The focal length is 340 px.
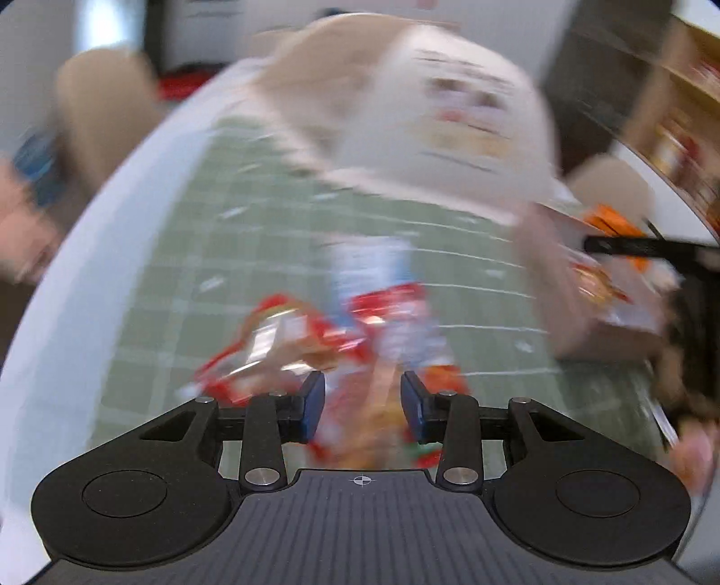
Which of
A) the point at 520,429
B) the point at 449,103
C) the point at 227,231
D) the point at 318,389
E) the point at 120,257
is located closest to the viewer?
the point at 520,429

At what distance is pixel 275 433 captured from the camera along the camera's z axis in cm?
7.7

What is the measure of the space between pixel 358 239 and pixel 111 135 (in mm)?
810

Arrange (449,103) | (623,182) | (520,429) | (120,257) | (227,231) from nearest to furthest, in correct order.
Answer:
(520,429) < (120,257) < (227,231) < (449,103) < (623,182)

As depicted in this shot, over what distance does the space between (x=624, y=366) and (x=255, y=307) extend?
43.6cm

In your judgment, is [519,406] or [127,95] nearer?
[519,406]

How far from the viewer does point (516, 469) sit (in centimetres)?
5.9

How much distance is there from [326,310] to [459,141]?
0.322 meters

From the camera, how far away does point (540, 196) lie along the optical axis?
464mm

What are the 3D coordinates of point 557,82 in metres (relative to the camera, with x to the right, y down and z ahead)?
(1.135, -1.248, 1.403)

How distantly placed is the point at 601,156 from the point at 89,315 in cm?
165.2

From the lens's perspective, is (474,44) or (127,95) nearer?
(474,44)

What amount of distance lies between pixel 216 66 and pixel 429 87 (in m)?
3.363

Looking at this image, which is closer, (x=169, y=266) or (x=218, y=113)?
(x=169, y=266)

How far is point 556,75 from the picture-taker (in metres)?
1.401

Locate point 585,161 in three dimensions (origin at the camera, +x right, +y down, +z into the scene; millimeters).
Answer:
(1123, -684, 1313)

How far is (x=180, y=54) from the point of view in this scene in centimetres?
240.0

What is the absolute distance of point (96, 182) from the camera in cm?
59.9

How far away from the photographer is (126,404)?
0.174 m

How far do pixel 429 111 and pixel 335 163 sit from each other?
15.1 centimetres

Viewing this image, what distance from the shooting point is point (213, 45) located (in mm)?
2393

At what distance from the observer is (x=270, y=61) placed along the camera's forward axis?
0.554 metres

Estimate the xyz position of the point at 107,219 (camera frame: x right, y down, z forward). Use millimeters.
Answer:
(-260, -80, 267)
